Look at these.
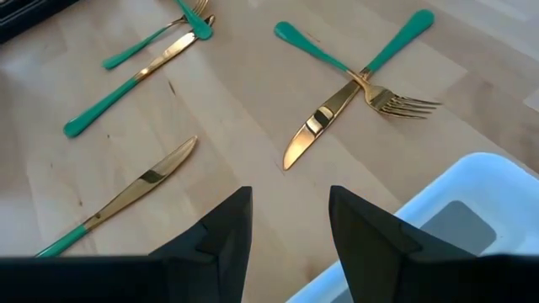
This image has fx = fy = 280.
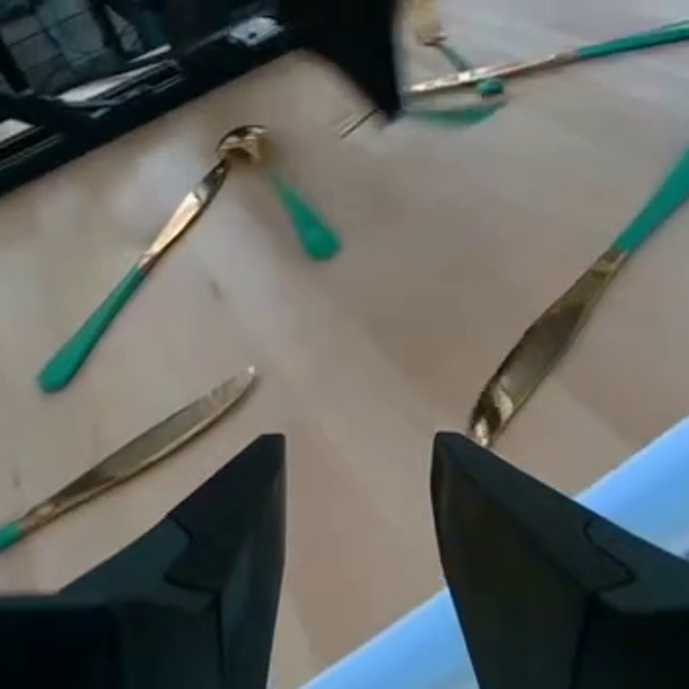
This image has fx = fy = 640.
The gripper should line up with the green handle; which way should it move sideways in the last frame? Left.
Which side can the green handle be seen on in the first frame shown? Left.
